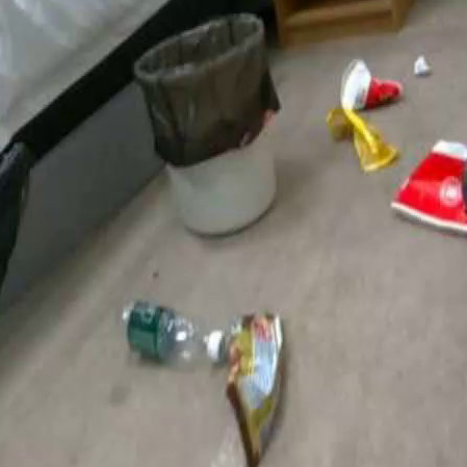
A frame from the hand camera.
> Need depth of the trash can from the camera. Give it in mm.
845 millimeters
> Would the trash can go between two walls 100 millimeters apart? Reply YES or NO.
NO
